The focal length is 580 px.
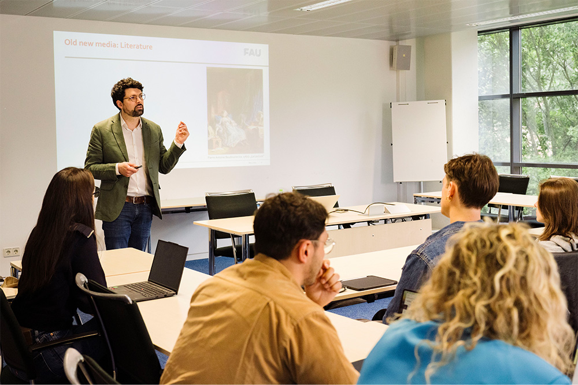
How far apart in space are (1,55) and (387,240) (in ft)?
13.6

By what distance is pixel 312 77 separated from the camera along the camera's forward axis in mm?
7629

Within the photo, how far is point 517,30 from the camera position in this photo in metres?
7.88

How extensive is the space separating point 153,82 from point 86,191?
13.9 feet

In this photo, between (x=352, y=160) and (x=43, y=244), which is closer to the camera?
(x=43, y=244)

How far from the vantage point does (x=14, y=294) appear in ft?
8.87

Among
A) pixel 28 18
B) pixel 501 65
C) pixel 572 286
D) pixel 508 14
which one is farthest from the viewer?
pixel 501 65

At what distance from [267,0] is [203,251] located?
3.12m

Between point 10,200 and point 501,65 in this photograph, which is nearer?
point 10,200

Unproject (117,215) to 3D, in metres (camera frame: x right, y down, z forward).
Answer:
(-1.21, 0.16, 4.09)

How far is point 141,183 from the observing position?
4.23 meters

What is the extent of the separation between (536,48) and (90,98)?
18.7 ft

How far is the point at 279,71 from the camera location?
7363 millimetres

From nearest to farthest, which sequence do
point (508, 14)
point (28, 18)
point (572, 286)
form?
point (572, 286)
point (28, 18)
point (508, 14)

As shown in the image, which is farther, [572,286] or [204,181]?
[204,181]

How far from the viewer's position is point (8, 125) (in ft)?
18.9

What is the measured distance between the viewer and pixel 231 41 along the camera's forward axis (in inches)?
276

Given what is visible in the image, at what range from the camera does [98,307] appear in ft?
7.24

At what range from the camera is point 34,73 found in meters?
5.84

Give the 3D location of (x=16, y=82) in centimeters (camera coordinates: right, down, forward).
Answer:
(-271, -110, 576)

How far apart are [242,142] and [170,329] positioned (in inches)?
201

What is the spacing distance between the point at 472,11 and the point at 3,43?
498 centimetres

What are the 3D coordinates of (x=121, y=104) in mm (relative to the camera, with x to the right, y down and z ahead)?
(-1241, -652, 4301)
